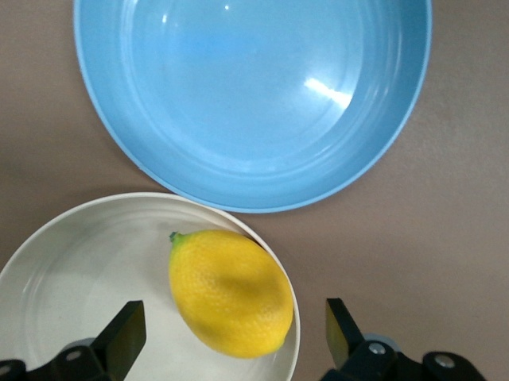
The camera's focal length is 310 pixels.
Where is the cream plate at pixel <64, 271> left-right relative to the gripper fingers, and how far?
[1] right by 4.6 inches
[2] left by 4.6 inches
2
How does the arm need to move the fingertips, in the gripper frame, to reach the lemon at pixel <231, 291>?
Left by 0.1 inches, up by 0.2 inches and forward by 0.1 inches
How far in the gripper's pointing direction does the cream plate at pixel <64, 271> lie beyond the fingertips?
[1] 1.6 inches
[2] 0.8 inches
1
